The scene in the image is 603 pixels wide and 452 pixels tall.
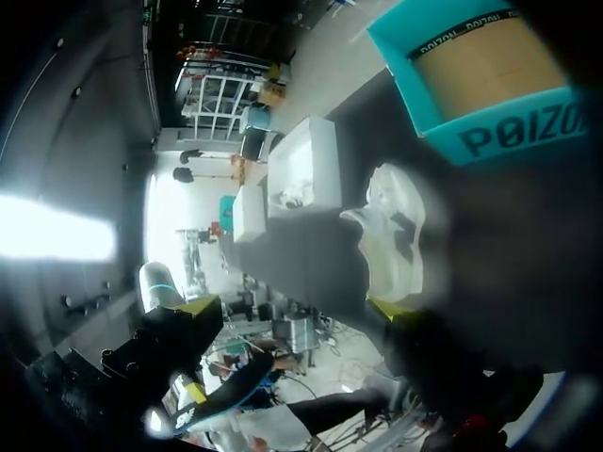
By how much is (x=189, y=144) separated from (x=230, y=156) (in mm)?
1126

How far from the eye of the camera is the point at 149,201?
3.593 metres

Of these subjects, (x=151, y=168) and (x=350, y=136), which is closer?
(x=350, y=136)

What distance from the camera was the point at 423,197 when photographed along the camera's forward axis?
13.30 inches

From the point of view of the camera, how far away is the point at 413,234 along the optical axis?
0.337 m

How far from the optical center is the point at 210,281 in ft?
12.459

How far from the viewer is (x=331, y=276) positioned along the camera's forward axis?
2.051 ft

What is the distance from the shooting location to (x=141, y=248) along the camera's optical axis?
3.411 metres

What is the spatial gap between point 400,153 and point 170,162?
4.999 metres

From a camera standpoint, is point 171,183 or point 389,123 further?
point 171,183

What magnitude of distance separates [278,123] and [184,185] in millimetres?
2600

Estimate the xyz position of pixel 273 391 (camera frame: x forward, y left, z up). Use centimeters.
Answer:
(348.1, 51.4, -385.6)

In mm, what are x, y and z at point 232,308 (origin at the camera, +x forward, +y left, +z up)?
(3693, 1296, -1663)

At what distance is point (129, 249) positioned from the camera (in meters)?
3.209

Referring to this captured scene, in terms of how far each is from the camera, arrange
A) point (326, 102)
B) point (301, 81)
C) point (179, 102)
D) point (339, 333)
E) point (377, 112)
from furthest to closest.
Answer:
1. point (179, 102)
2. point (301, 81)
3. point (326, 102)
4. point (339, 333)
5. point (377, 112)

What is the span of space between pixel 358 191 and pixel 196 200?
4.317 meters

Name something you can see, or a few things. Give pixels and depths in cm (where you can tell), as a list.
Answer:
- shoebox [490, 84]
- shoe [391, 236]: 32.1 cm

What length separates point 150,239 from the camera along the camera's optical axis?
353.7 centimetres
